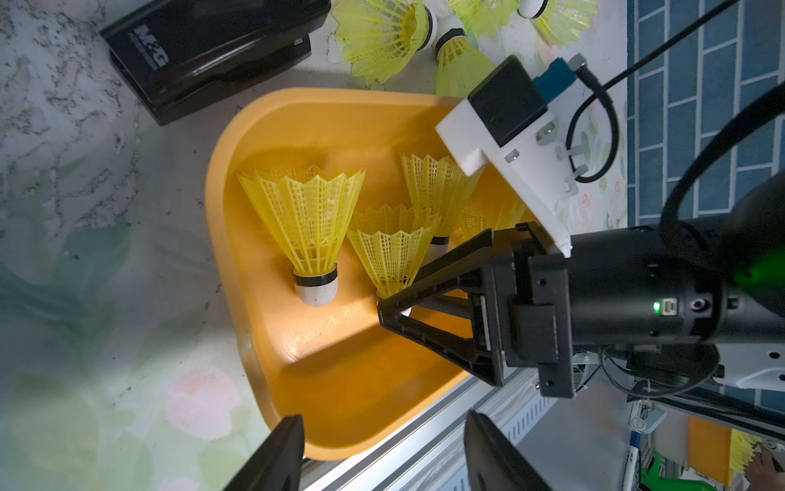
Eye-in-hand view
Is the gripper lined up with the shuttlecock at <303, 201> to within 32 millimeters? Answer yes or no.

No.

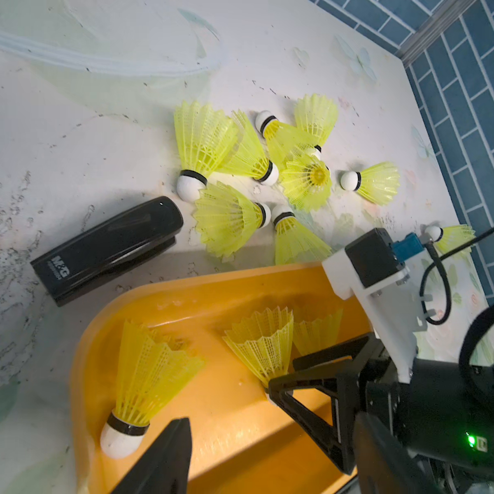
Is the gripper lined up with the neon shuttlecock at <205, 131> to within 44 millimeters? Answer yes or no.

No.

